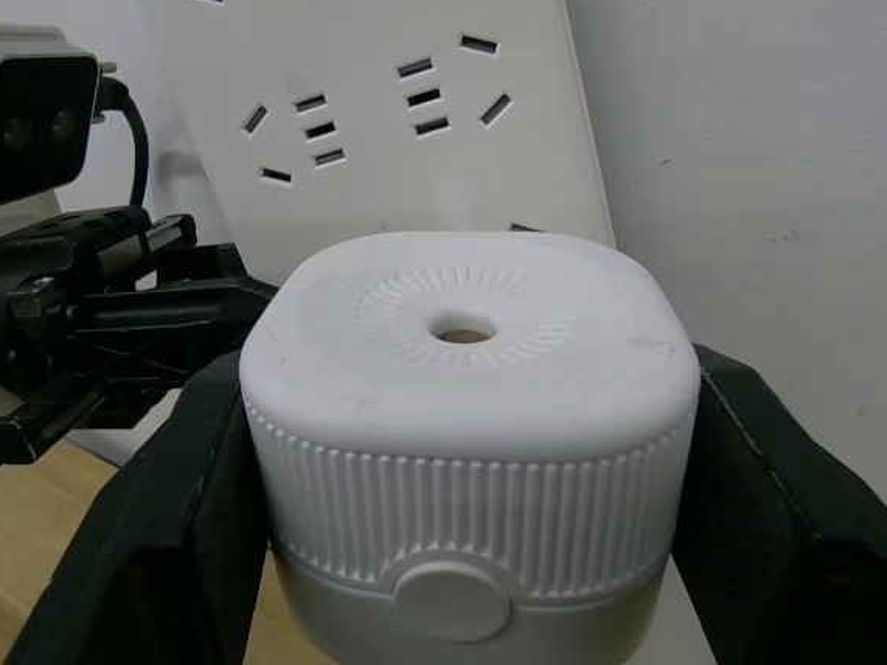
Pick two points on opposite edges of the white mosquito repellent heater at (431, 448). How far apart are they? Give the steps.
Actual span: about 5.0 cm
Edge pixels: (255, 448), (688, 448)
Span in the image = 688 - 255 = 433 px
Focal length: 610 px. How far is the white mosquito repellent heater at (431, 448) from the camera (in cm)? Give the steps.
Depth = focal length * actual span / span in the image = 610 * 5.0 / 433 = 7.0 cm
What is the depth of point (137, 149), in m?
0.248
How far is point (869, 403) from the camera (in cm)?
16.4
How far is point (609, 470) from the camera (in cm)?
6.2
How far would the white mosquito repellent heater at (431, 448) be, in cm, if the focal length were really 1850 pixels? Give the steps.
Depth = focal length * actual span / span in the image = 1850 * 5.0 / 433 = 21.4 cm
